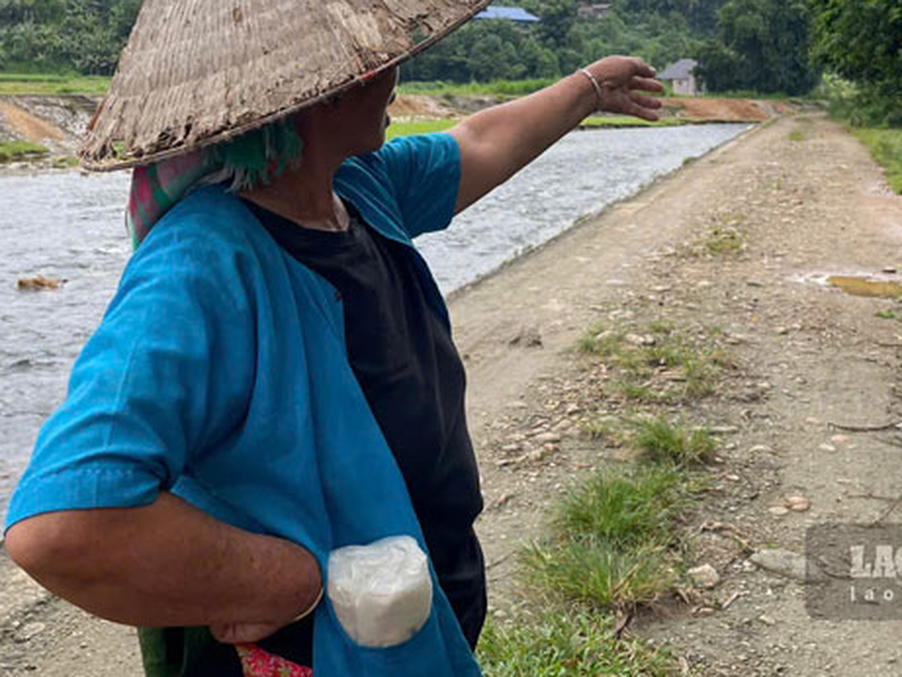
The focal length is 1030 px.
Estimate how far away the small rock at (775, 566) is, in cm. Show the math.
Endpoints: (749, 555), (806, 570)
Actual size ≈ 19.2 cm
Size in the image = √((806 − 749)² + (570 − 555)²) = 59 px
Distance from the camera = focal length × actual size ÷ size in the image = 1030 × 19.2 ÷ 59 = 335.2 cm
